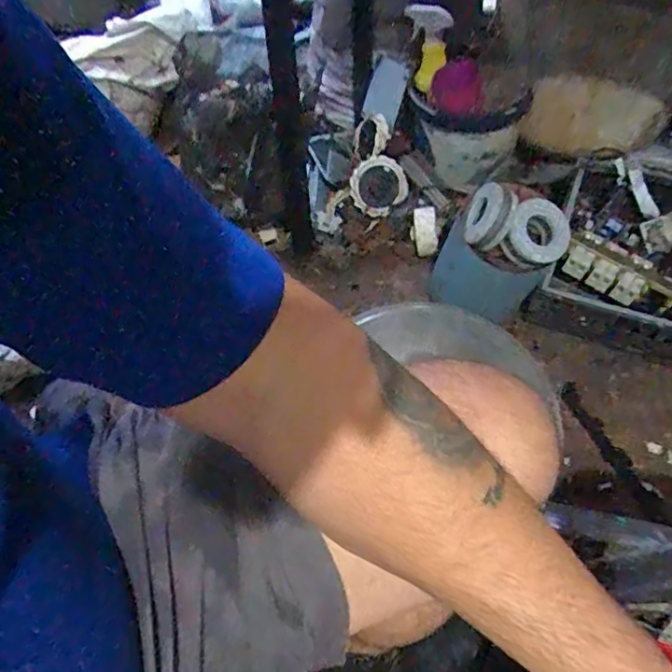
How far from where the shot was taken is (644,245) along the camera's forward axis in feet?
3.34

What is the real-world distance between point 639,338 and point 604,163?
0.35 m

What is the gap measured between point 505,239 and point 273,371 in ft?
2.08

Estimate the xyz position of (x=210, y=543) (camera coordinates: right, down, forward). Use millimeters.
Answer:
(-73, 121, 327)

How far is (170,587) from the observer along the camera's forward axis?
32.2 cm

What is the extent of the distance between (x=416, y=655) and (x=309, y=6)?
1122 mm

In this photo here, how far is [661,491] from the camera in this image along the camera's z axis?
0.80 metres

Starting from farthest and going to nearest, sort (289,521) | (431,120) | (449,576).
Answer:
(431,120)
(289,521)
(449,576)

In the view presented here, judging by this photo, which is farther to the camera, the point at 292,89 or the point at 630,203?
the point at 630,203

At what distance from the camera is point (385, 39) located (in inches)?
40.49

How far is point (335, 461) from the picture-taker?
0.825 ft

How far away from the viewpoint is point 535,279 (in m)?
0.84

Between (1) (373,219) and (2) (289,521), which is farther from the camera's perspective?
(1) (373,219)

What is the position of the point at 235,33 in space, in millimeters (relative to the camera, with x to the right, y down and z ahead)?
(-300, -906, 1676)

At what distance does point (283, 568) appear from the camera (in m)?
0.33

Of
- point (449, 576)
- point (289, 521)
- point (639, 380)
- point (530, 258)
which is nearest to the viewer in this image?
point (449, 576)

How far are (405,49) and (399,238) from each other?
13.14 inches

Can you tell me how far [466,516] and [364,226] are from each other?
875 millimetres

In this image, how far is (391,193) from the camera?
41.35 inches

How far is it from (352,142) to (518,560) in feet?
3.24

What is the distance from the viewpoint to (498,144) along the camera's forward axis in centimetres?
99.7

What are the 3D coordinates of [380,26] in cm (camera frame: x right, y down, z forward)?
(8.1, -56.7, 102.6)

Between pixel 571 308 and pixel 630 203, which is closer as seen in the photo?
pixel 571 308
